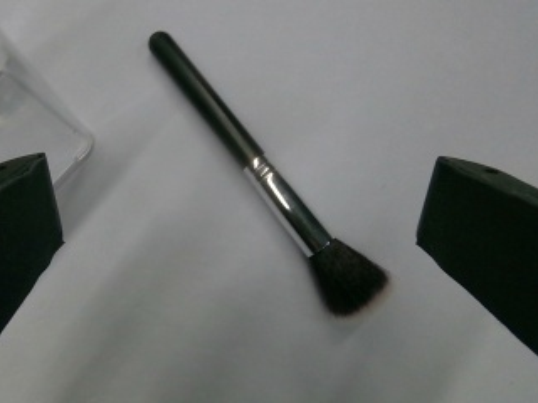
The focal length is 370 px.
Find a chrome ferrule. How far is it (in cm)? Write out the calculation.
Location: (303, 227)
Opposite edges: (251, 163), (320, 248)
Span in the image = √((320 - 251)² + (248 - 163)²) = 109 px
True span ≈ 4.7 cm
Depth = focal length × true span / span in the image = 370 × 4.7 / 109 = 16.0 cm
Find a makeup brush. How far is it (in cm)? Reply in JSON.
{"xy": [350, 279], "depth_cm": 15.5}
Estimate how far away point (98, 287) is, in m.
0.154
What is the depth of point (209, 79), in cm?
17.1
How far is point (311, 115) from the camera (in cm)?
16.9
